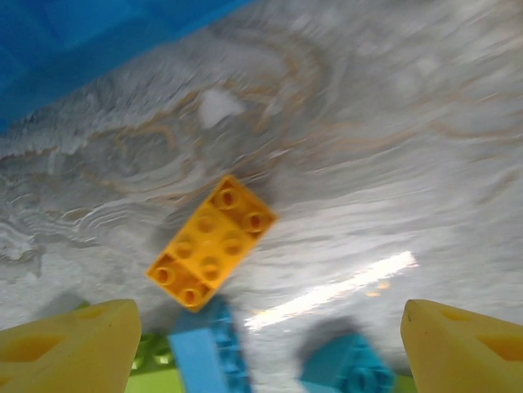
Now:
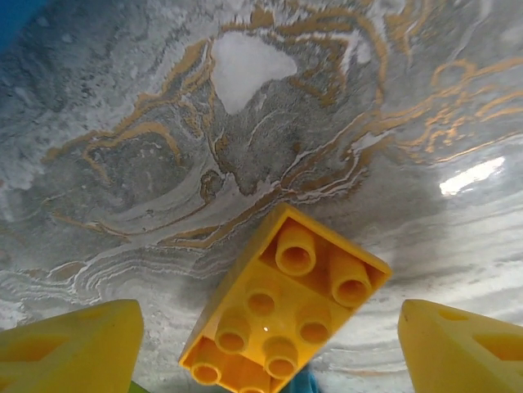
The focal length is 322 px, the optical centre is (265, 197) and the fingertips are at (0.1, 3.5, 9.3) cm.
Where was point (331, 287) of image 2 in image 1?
[244, 222]
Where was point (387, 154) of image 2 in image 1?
[286, 162]
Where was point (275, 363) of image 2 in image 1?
[207, 274]
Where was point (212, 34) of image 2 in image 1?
[204, 88]
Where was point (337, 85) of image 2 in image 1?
[262, 122]
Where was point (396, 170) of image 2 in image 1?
[290, 172]
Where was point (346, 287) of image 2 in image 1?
[252, 222]
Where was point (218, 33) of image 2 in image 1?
[207, 88]
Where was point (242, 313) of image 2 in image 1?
[192, 237]
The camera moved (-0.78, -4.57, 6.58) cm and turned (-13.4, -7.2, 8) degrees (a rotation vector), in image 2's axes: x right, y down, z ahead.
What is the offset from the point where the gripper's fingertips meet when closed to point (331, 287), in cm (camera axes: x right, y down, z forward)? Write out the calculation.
Same point in image 1: (244, 222)
Lens distortion: small
Without the rotation = (244, 222) rotated by (13.4, 7.2, -8) degrees = (283, 146)
Disparity in y = 146 - 287 = -141 px
Pixels from centre = 146 - 197 = -51 px
Depth = (focal length * move down - pixels from centre * move ahead) / disparity = (322 * (-4.57) - (-51) * 6.58) / (-141) = (-1471.54 - (-335.58)) / (-141) = -1135.96 / (-141) = 8.1 cm
Right of the camera = (x - centre x) * depth / focal length = (331 - 265) * 8.1 / 322 = 1.7 cm
Down from the camera = (y - centre y) * depth / focal length = (287 - 197) * 8.1 / 322 = 2.3 cm
Offset = (right, down, depth) - fingertips = (1.7, 2.3, 8.1) - (0.1, 3.5, 9.3) = (1.6, -1.2, -1.2) cm
Between the fingers? maybe
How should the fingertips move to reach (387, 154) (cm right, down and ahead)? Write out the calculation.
Same point in image 1: (286, 162)
Lens distortion: small
Without the rotation = (286, 162) rotated by (13.4, 7.2, -8) degrees = (319, 75)
Disparity in y = 75 - 154 = -79 px
Pixels from centre = 75 - 197 = -122 px
Depth = (focal length * move down - pixels from centre * move ahead) / disparity = (322 * (-4.57) - (-122) * 6.58) / (-79) = (-1471.54 - (-802.76)) / (-79) = -668.78 / (-79) = 8.5 cm
Right of the camera = (x - centre x) * depth / focal length = (387 - 265) * 8.5 / 322 = 3.2 cm
Down from the camera = (y - centre y) * depth / focal length = (154 - 197) * 8.5 / 322 = -1.1 cm
Offset = (right, down, depth) - fingertips = (3.2, -1.1, 8.5) - (0.1, 3.5, 9.3) = (3.1, -4.6, -0.8) cm
Between the fingers? no
